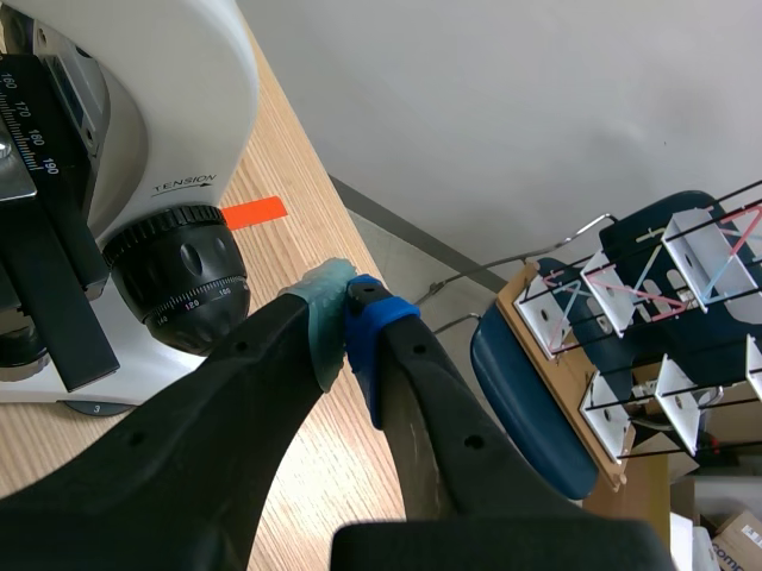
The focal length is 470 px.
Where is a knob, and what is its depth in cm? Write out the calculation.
Location: (177, 278)
Edge pixels: (128, 306), (242, 257)
Size in pixels = √((242 - 128)² + (306 - 257)²) = 124 px
True size ≈ 5.2 cm
Distance from the camera = focal length · true size / size in pixels = 470 · 5.2 / 124 = 19.7 cm
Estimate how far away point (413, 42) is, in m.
0.953
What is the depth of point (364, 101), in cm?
109.1
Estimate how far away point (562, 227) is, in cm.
139.5
